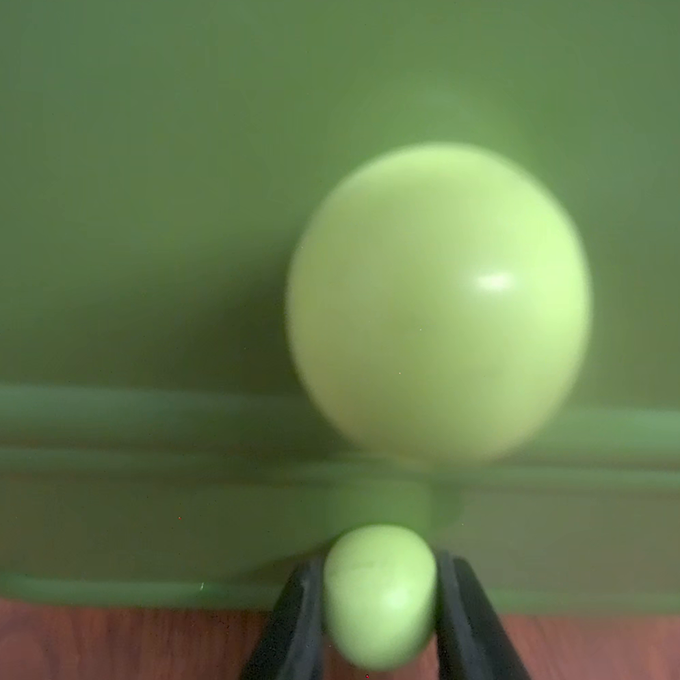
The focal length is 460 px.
The lowest knob is approximately 1.9 centimetres in width.
